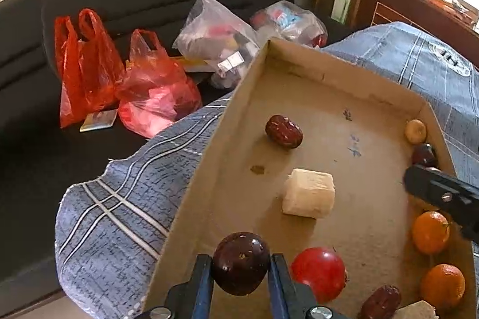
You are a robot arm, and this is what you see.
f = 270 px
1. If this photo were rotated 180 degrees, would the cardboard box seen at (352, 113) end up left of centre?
Yes
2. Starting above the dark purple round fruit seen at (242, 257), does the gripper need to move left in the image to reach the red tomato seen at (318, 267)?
No
